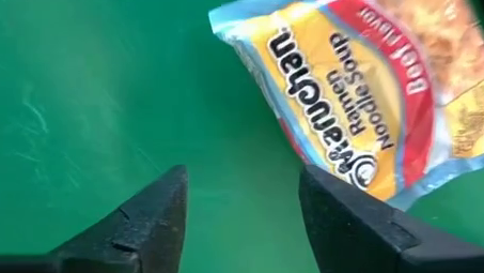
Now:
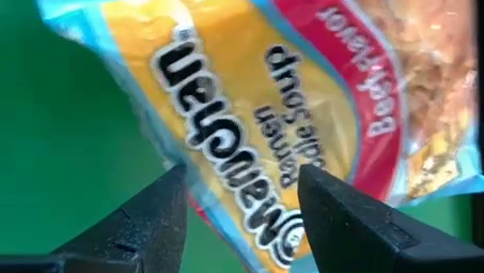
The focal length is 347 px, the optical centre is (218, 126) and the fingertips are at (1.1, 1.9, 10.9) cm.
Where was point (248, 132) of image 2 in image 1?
[324, 89]
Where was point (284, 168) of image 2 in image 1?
[351, 119]
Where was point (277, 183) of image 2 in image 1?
[347, 130]
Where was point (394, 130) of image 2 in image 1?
[426, 89]
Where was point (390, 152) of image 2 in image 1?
[427, 107]
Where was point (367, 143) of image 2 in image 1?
[408, 100]
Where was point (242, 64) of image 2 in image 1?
[316, 45]
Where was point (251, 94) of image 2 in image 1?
[324, 63]
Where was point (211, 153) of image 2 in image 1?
[301, 100]
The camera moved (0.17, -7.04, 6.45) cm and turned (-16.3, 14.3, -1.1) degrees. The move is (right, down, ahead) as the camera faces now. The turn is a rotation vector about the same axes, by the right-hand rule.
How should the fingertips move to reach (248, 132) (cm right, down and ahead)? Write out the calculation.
Match in image 1: (324, 89)
Lens distortion: small
Without the rotation = (324, 89) rotated by (16.3, -14.3, 1.1) degrees = (240, -12)
Shift in y = -12 - 132 = -144 px
Pixels from centre = -12 - 126 = -138 px
Depth = (focal length * move down - pixels from centre * move ahead) / shift = (347 * (-7.04) - (-138) * 6.45) / (-144) = (-2442.88 - (-890.1)) / (-144) = -1552.78 / (-144) = 10.8 cm
Right of the camera = (x - centre x) * depth / focal length = (248 - 218) * 10.8 / 347 = 0.9 cm
Down from the camera = (y - centre y) * depth / focal length = (132 - 126) * 10.8 / 347 = 0.2 cm
Offset = (right, down, depth) - fingertips = (0.9, 0.2, 10.8) - (1.1, 1.9, 10.9) = (-0.2, -1.7, -0.1) cm
Would the fingertips close on that exact spot? maybe
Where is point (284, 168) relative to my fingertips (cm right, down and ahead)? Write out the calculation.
Match in image 1: (351, 119)
Lens distortion: small
Without the rotation = (351, 119) rotated by (16.3, -14.3, 1.1) degrees = (263, 22)
Shift in y = 22 - 168 = -146 px
Pixels from centre = 22 - 126 = -104 px
Depth = (focal length * move down - pixels from centre * move ahead) / shift = (347 * (-7.04) - (-104) * 6.45) / (-146) = (-2442.88 - (-670.8)) / (-146) = -1772.08 / (-146) = 12.1 cm
Right of the camera = (x - centre x) * depth / focal length = (284 - 218) * 12.1 / 347 = 2.3 cm
Down from the camera = (y - centre y) * depth / focal length = (168 - 126) * 12.1 / 347 = 1.5 cm
Offset = (right, down, depth) - fingertips = (2.3, 1.5, 12.1) - (1.1, 1.9, 10.9) = (1.2, -0.4, 1.2) cm
Would the fingertips close on that exact spot? maybe
